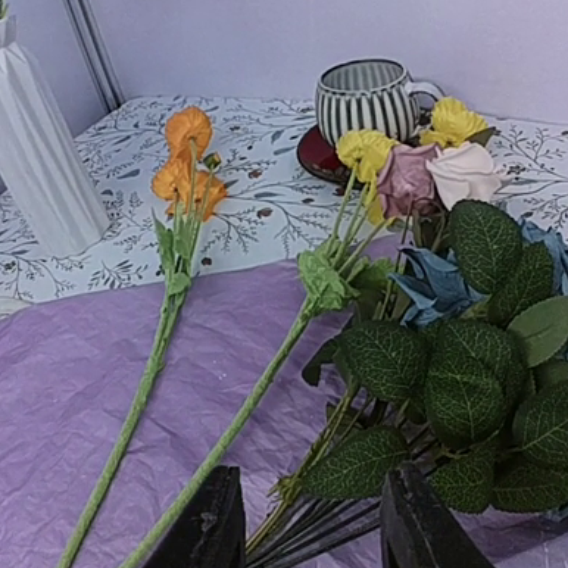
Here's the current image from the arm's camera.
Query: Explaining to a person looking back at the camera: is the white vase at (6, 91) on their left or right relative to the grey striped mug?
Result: Right.
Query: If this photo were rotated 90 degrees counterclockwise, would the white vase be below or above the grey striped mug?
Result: Below.
